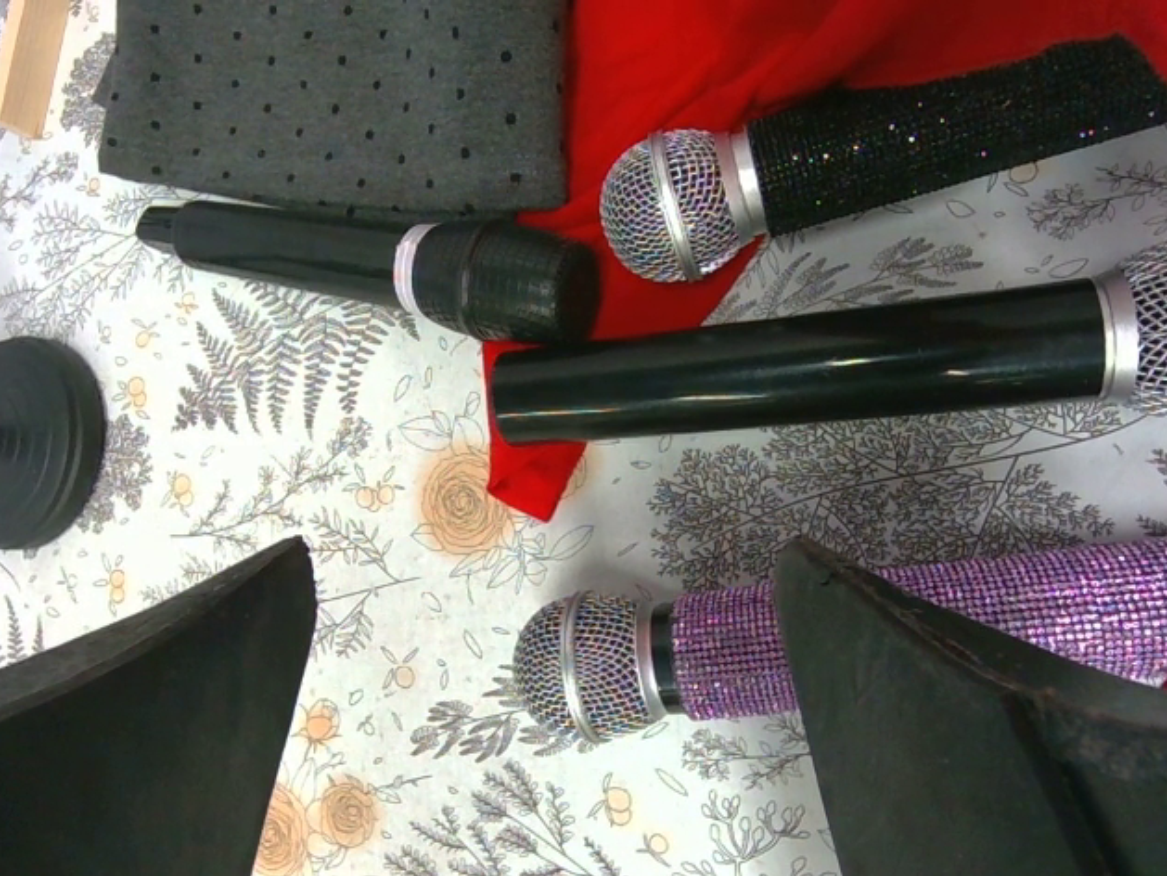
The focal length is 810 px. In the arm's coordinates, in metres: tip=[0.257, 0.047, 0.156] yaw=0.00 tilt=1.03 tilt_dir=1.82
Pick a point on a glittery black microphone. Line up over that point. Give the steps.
Glittery black microphone: at (859, 149)
Spot straight below the gripper: (709, 544)
Offset right in the image ≈ 0.057 m
Offset up in the image ≈ 0.120 m
Image right, in the arm's axes = (cos(yaw), sin(yaw)) = (cos(0.00), sin(0.00)) = (1.000, 0.000)
Image up, in the arm's axes = (-sin(yaw), cos(yaw)) = (0.000, 1.000)
Move = offset right × image right + offset up × image up = 0.057 × (1.000, 0.000) + 0.120 × (0.000, 1.000) = (0.057, 0.120) m
New position = tip + move = (0.257, 0.047) + (0.057, 0.120) = (0.314, 0.167) m
Length of the move = √(0.057² + 0.120²) = 0.133 m
Lined up to begin with (within 0.02 m)? 0.133 ≥ 0.02, so no
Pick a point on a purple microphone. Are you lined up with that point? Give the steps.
Purple microphone: at (624, 663)
Spot straight below the gripper: (709, 544)
Offset right in the image ≈ -0.018 m
Offset up in the image ≈ -0.036 m
Image right, in the arm's axes = (cos(yaw), sin(yaw)) = (cos(0.00), sin(0.00)) = (1.000, 0.000)
Image up, in the arm's axes = (-sin(yaw), cos(yaw)) = (0.000, 1.000)
Move = offset right × image right + offset up × image up = -0.018 × (1.000, 0.000) + (-0.036) × (0.000, 1.000) = (-0.018, -0.036) m
New position = tip + move = (0.257, 0.047) + (-0.018, -0.036) = (0.239, 0.011) m
Length of the move = √((-0.018)² + (-0.036)²) = 0.040 m
Lined up (within 0.02 m)? 0.040 ≥ 0.02, so no
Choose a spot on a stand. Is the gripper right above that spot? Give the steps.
Stand: at (17, 431)
Spot straight below the gripper: (709, 544)
Offset right in the image ≈ -0.345 m
Offset up in the image ≈ 0.057 m
Image right, in the arm's axes = (cos(yaw), sin(yaw)) = (cos(0.00), sin(0.00)) = (1.000, 0.000)
Image up, in the arm's axes = (-sin(yaw), cos(yaw)) = (0.000, 1.000)
Move = offset right × image right + offset up × image up = -0.345 × (1.000, 0.000) + 0.057 × (0.000, 1.000) = (-0.345, 0.057) m
New position = tip + move = (0.257, 0.047) + (-0.345, 0.057) = (-0.088, 0.104) m
Length of the move = √((-0.345)² + 0.057²) = 0.350 m
Lined up (within 0.02 m)? 0.350 ≥ 0.02, so no
